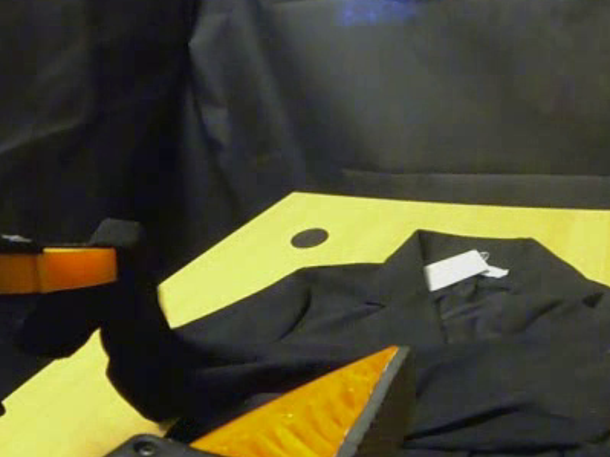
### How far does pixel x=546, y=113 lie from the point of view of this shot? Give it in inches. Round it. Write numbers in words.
twenty-eight inches

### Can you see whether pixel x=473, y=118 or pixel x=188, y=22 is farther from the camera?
pixel x=188, y=22

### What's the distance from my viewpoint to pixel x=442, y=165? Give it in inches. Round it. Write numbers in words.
thirty-four inches

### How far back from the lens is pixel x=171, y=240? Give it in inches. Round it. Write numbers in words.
forty-one inches

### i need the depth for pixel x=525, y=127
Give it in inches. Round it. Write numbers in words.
twenty-nine inches

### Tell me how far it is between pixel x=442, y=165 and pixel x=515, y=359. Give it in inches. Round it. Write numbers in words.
twenty-two inches

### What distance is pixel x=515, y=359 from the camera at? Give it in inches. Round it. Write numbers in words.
fourteen inches

